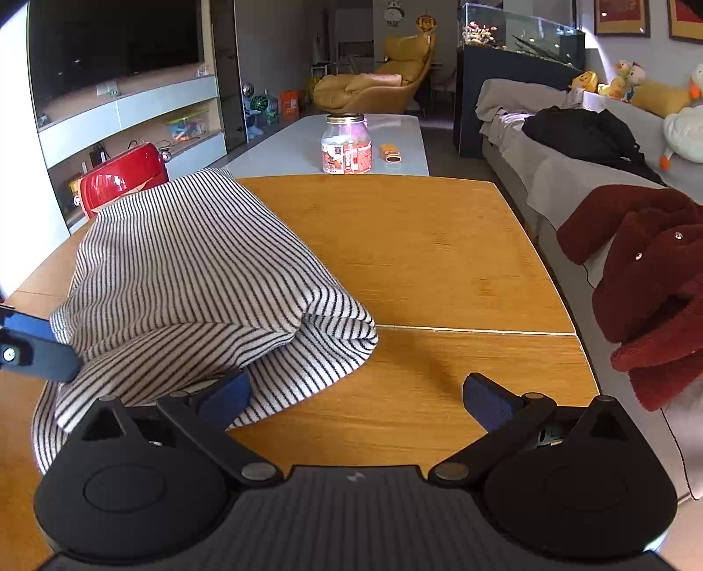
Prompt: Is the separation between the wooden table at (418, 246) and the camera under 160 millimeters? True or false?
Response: false

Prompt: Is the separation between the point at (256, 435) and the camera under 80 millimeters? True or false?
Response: false

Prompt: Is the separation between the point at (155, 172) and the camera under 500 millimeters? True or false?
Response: false

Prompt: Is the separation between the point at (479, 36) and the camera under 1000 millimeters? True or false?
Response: false

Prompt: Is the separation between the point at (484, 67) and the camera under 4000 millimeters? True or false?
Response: true

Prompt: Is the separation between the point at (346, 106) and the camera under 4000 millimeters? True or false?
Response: true

